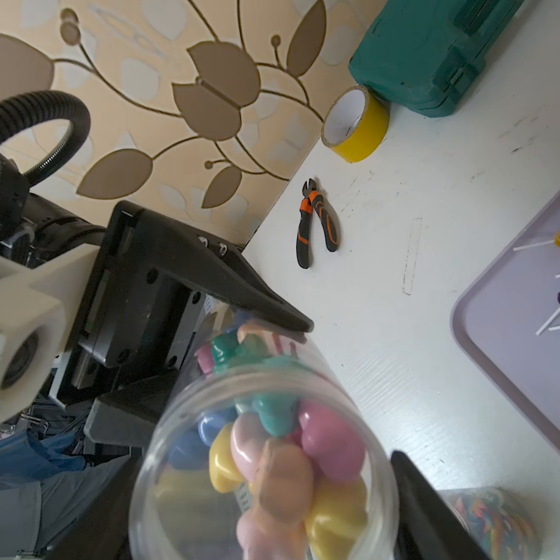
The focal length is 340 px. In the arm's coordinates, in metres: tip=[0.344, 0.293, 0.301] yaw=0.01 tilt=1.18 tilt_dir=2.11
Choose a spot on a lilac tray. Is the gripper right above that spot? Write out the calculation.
Lilac tray: at (536, 369)
Spot straight below the gripper: (258, 476)
Offset right in the image ≈ 0.008 m
Offset up in the image ≈ 0.069 m
Image right, in the arm's axes = (cos(yaw), sin(yaw)) = (cos(0.01), sin(0.01)) = (1.000, 0.010)
Image up, in the arm's axes = (-sin(yaw), cos(yaw)) = (-0.010, 1.000)
Move = offset right * image right + offset up * image up = 0.008 * (1.000, 0.010) + 0.069 * (-0.010, 1.000) = (0.007, 0.069) m
New position = tip + move = (0.344, 0.293) + (0.007, 0.069) = (0.351, 0.362) m
Distance to move = sqrt(0.007^2 + 0.069^2) = 0.069 m
Lined up (within 0.02 m)? 0.069 >= 0.02, so no
